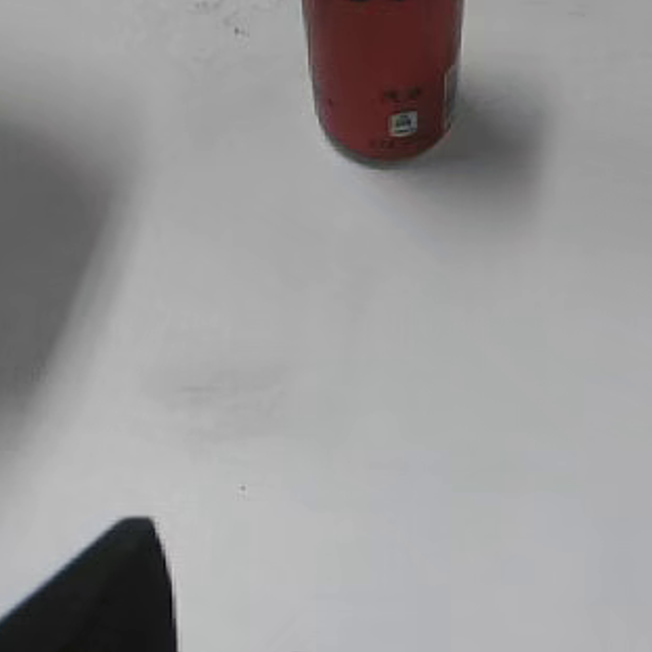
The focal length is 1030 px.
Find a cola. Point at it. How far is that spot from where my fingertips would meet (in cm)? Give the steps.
Where the fingertips would meet: at (445, 595), depth ≈ 12.1 cm
Cola: at (380, 28), depth ≈ 32.9 cm
Forward = object depth − fingertip depth = 32.9 − 12.1 = 20.8 cm
Right of the fingertips ≈ -2.3 cm
Down from the fingertips ≈ -13.7 cm
Distance = √(forward² + right² + down²) = √(20.8² + (-2.3)² + (-13.7)²) = 25.0 cm
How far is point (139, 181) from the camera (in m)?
0.387
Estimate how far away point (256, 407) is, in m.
0.355
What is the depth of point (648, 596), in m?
0.336
